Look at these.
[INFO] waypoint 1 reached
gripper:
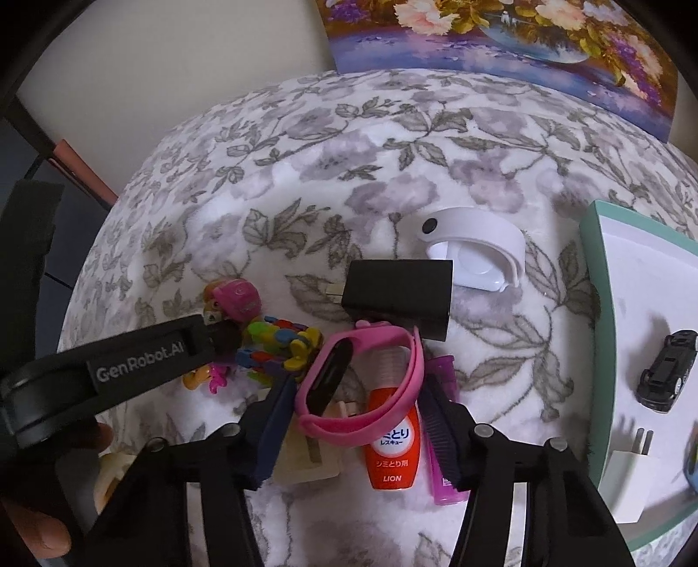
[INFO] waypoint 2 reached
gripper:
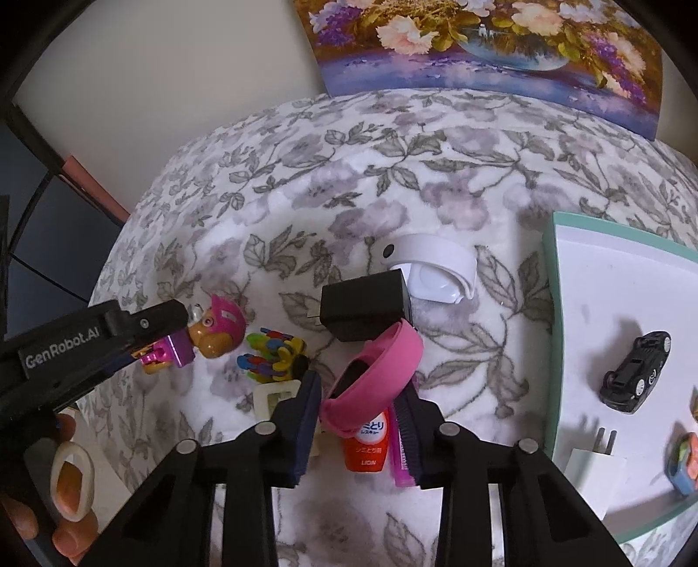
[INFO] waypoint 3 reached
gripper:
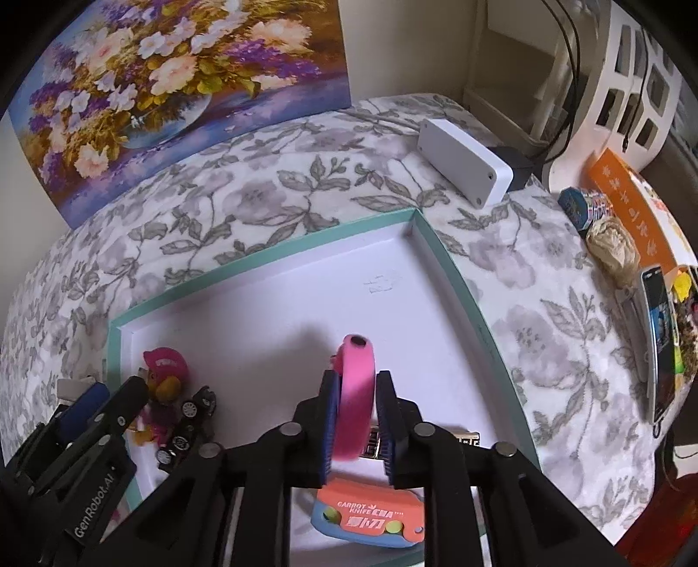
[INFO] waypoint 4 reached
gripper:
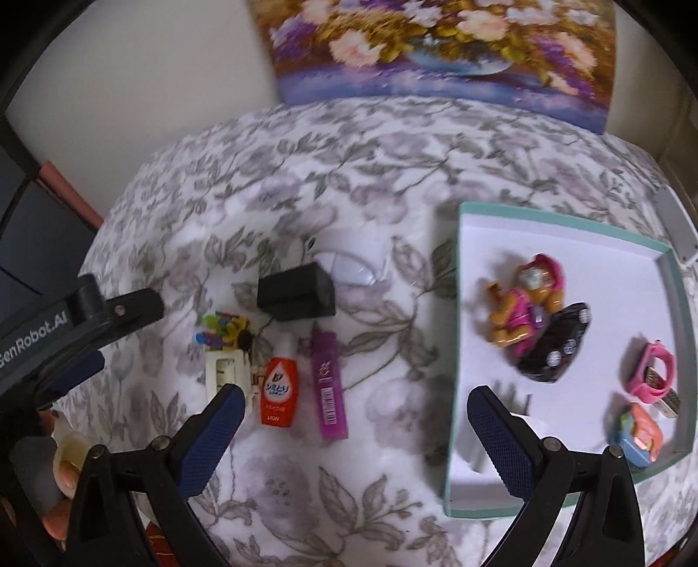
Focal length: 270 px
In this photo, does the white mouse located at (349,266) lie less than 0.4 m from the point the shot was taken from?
Yes
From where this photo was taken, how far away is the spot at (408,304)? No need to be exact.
0.21 m
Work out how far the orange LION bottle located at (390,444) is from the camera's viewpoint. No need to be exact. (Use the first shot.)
0.11 m
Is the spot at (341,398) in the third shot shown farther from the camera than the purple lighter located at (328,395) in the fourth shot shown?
No
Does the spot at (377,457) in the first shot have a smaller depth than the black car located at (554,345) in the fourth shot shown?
Yes
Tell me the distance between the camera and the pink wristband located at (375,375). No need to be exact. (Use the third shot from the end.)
0.10 m
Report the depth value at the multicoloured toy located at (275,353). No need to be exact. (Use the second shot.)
0.17 m
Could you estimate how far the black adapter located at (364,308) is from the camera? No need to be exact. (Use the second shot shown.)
0.15 m
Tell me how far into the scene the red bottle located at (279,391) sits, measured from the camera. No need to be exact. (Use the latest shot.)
0.18 m
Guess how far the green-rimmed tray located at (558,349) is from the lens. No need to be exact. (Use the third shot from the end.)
0.12 m
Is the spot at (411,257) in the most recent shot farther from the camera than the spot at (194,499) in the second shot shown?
Yes
